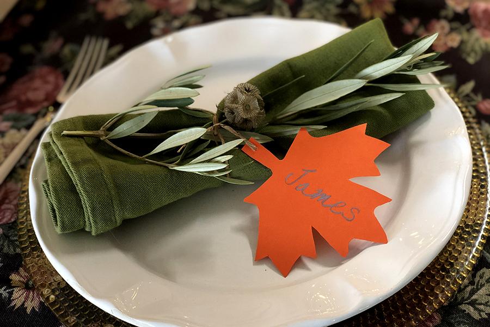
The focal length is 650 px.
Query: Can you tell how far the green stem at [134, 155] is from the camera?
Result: 14.7 in
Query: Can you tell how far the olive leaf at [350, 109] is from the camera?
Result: 15.2 in
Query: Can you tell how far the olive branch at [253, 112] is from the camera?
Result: 14.3 in
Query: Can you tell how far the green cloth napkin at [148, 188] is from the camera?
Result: 14.2 in
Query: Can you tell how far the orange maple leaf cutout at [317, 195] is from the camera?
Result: 14.2 in
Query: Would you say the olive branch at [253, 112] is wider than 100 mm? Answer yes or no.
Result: no
